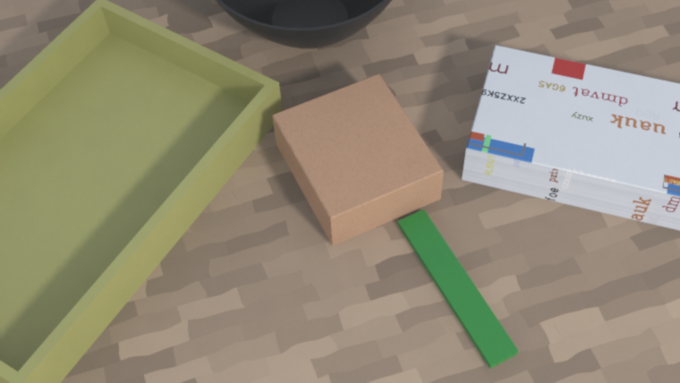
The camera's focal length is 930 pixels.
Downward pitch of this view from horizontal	57°
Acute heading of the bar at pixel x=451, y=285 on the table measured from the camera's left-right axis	63°
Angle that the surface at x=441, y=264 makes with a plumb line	90°
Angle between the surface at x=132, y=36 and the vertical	0°
